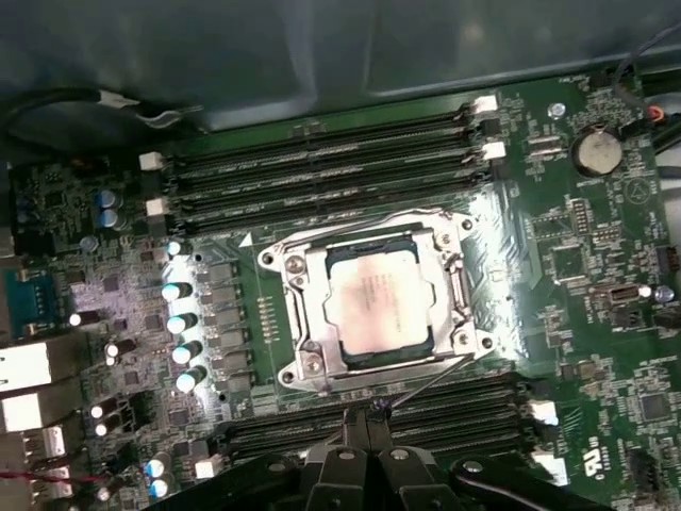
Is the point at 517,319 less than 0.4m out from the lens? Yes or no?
yes

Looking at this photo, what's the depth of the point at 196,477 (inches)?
7.7in

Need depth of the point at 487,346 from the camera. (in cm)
19.9cm

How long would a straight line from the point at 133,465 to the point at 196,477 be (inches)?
1.2in

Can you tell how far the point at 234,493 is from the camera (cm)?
9.0cm

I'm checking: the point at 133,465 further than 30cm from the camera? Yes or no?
no

